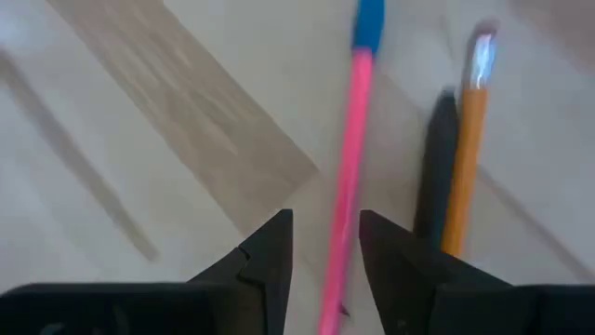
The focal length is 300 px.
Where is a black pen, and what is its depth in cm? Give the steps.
Location: (437, 167)
Endpoints: (422, 167), (452, 171)
Apparent size = √((452 − 422)² + (171 − 167)²) = 30 px
Actual size ≈ 1.0 cm
Depth = focal length × actual size ÷ apparent size = 300 × 1.0 ÷ 30 = 10.0 cm
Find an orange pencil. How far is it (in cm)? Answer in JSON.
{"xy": [465, 159], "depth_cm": 10.7}
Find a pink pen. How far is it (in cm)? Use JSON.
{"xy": [346, 177], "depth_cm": 12.0}
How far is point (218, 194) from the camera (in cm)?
14.0
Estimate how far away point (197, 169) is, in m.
0.143
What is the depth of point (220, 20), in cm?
13.6
